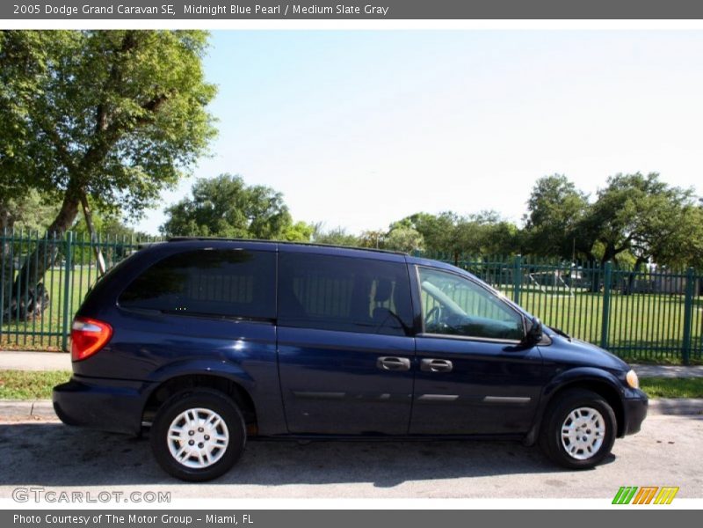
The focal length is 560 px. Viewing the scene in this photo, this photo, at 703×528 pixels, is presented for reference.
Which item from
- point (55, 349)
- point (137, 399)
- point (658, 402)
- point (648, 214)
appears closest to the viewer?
point (137, 399)

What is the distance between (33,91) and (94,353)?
8.76 m

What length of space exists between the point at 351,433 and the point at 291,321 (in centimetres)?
108

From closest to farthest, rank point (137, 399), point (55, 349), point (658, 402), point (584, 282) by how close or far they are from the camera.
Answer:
1. point (137, 399)
2. point (658, 402)
3. point (55, 349)
4. point (584, 282)

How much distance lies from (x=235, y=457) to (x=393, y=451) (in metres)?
1.69

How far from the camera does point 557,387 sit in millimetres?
5000

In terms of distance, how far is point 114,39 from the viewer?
11.9 metres

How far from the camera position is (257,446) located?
549 centimetres

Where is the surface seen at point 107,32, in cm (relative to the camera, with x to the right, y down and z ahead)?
(-514, -488, 1181)

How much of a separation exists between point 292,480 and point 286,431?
0.41 meters

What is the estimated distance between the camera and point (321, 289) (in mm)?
4844

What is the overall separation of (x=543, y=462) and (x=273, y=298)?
3.01 m

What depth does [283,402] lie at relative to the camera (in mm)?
4586

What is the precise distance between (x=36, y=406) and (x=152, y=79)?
8235 millimetres

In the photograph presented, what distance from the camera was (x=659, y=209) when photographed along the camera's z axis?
4575cm

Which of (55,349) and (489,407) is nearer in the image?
(489,407)

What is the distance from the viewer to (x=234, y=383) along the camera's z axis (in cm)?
464

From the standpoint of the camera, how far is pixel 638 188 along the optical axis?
49.9 metres

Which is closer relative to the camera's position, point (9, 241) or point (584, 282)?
point (9, 241)

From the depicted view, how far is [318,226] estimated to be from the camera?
56.9 meters

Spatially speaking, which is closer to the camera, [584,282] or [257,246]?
[257,246]

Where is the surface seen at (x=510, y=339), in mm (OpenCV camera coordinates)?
(1430, 674, 5027)

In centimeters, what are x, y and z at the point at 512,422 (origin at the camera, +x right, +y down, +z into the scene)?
(142, 140, 495)
